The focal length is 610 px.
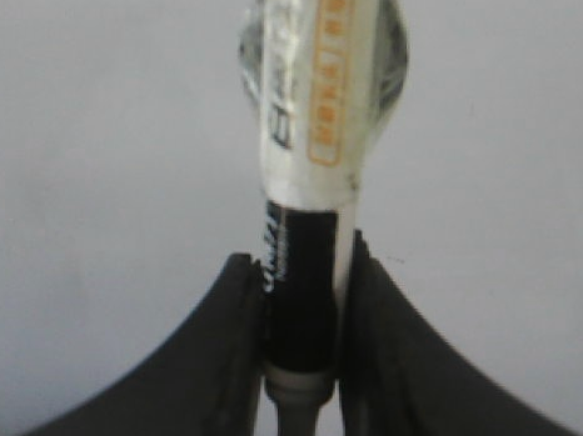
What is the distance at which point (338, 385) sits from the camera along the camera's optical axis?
0.128m

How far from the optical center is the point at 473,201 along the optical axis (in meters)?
0.251

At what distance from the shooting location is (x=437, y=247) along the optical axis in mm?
260

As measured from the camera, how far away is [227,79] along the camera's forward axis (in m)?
0.238

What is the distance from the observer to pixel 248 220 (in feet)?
0.853

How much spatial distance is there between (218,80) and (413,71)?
0.251ft

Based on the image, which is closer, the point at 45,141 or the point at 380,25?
the point at 380,25

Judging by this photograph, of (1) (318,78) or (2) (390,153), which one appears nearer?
(1) (318,78)

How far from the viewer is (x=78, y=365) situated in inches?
11.46

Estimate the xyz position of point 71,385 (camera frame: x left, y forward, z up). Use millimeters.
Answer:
(101, 296, -76)

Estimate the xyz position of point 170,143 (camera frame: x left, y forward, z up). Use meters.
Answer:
(0.049, 0.249, 0.031)

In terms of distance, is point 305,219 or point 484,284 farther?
point 484,284

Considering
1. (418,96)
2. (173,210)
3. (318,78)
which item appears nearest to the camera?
(318,78)

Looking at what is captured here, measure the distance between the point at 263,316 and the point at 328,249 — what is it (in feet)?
0.060

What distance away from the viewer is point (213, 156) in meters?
0.250

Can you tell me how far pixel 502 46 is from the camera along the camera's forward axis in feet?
0.748

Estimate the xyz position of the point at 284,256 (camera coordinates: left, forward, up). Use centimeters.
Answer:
(0.1, 10.4, -0.6)

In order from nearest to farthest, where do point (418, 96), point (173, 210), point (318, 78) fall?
point (318, 78) → point (418, 96) → point (173, 210)

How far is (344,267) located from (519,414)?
0.138 feet

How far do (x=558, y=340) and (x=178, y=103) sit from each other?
19.1 centimetres

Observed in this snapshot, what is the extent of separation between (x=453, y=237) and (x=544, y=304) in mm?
50

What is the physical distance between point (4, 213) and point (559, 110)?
231mm

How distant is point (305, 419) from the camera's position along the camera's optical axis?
4.75 inches
